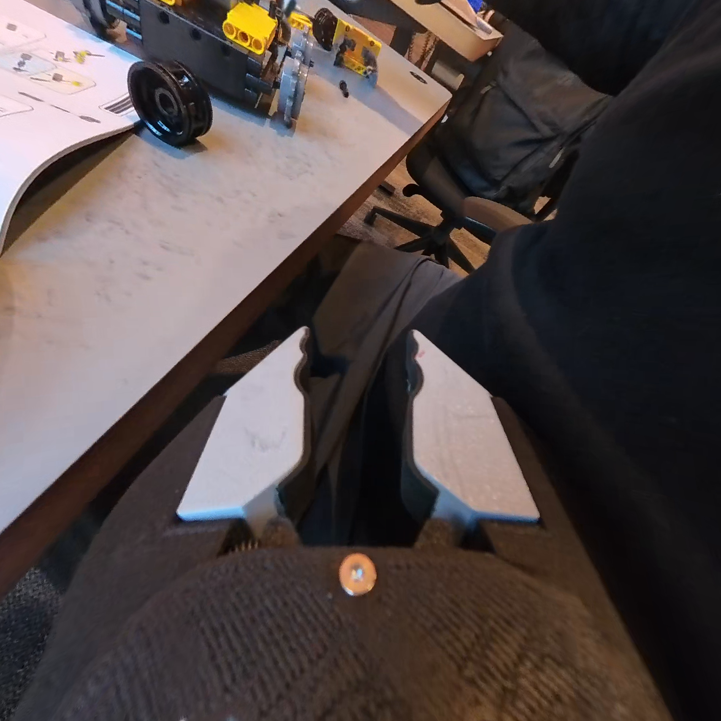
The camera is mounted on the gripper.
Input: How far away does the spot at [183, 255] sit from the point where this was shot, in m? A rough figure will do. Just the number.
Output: 0.13
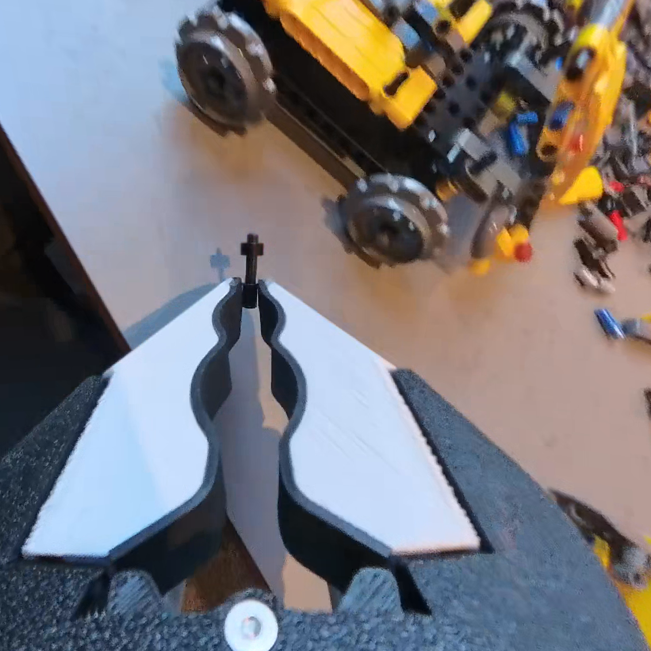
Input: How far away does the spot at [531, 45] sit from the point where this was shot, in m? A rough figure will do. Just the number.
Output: 0.21
